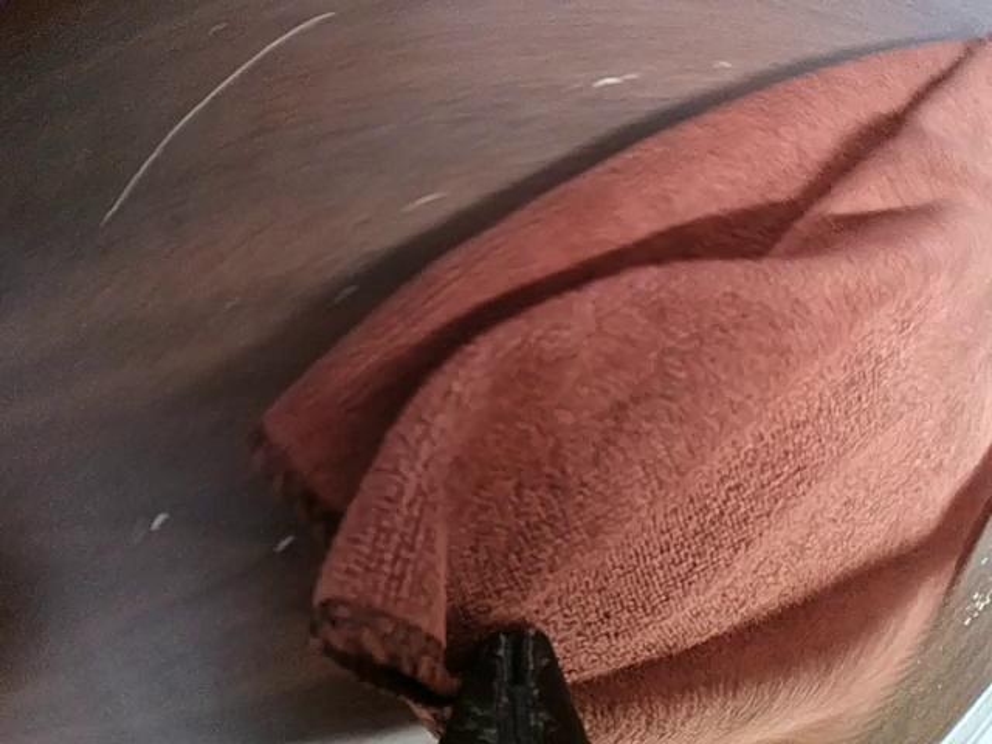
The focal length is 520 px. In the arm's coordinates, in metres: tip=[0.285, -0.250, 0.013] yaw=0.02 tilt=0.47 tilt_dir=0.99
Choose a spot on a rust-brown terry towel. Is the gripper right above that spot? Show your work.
Rust-brown terry towel: at (670, 427)
Spot straight below the gripper: (507, 644)
Error right in the picture ~ 0.029 m
Error up in the picture ~ 0.045 m
Picture right, in the arm's axes = (cos(yaw), sin(yaw)) = (cos(0.02), sin(0.02)) = (1.000, 0.020)
Picture up, in the arm's axes = (-sin(yaw), cos(yaw)) = (-0.020, 1.000)
Move = error right * picture right + error up * picture up = 0.029 * (1.000, 0.020) + 0.045 * (-0.020, 1.000) = (0.028, 0.046) m
New position = tip + move = (0.285, -0.250) + (0.028, 0.046) = (0.313, -0.204) m
Length of the move = sqrt(0.028**2 + 0.046**2) = 0.054 m
Lined up (within 0.02 m)? 0.054 >= 0.02, so no
